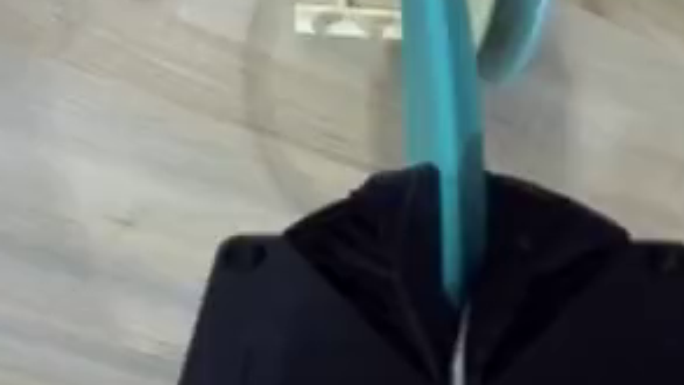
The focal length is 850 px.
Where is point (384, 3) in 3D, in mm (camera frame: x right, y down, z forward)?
(24, -105, 470)

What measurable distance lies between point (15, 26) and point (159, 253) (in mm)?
146

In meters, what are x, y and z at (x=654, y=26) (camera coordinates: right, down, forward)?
(0.184, -0.097, 0.480)

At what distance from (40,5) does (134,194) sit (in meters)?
0.11

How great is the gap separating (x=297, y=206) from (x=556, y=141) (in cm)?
15.7

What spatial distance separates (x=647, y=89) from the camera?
1.607ft

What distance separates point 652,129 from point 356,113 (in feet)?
0.59

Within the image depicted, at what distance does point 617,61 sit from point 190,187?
25.8 cm

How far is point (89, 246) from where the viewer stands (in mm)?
507

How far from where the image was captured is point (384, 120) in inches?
19.32

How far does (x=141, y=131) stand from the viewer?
490 millimetres

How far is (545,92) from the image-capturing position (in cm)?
48.9

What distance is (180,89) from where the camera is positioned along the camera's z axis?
484 mm

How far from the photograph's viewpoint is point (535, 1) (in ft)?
1.19

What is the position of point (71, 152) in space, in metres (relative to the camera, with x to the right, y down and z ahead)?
(-0.147, -0.023, 0.492)

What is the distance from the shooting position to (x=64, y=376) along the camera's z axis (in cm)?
52.7

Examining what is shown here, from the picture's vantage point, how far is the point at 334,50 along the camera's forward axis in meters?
0.48
